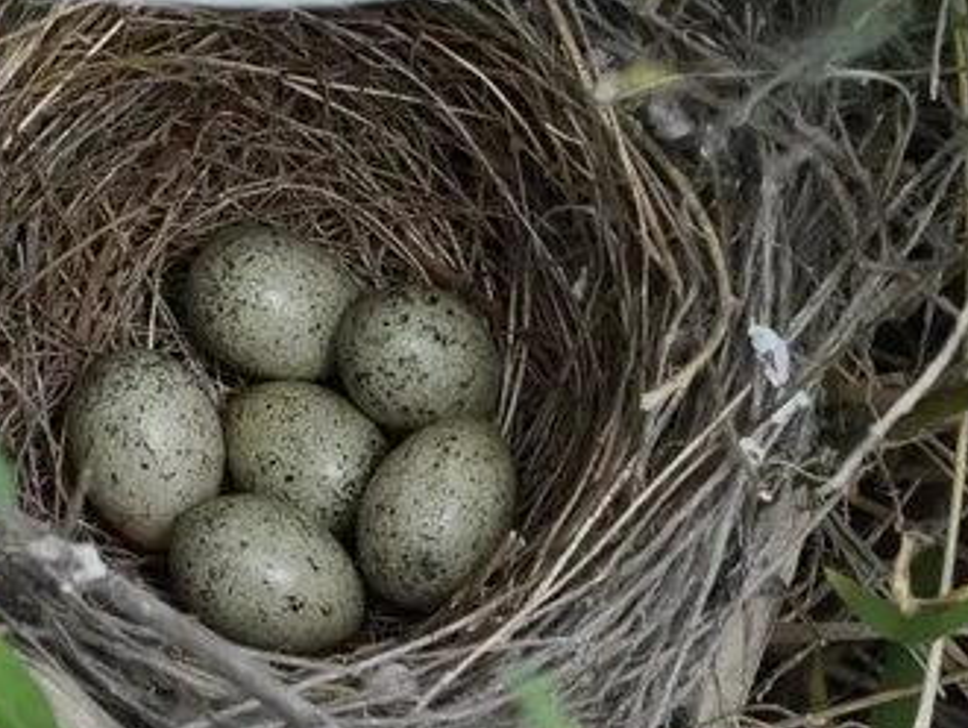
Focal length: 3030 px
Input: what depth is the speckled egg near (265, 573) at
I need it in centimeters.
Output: 31.3
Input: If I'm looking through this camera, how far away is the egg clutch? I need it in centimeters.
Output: 33.5
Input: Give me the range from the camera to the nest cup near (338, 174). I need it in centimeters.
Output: 33.9
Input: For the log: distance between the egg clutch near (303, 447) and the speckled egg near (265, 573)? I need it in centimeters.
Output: 2.7
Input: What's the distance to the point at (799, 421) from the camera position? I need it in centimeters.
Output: 28.0
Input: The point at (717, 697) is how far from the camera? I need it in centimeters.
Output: 28.2
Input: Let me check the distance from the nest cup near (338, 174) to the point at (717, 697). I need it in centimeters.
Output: 8.6
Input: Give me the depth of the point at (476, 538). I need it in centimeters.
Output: 31.7
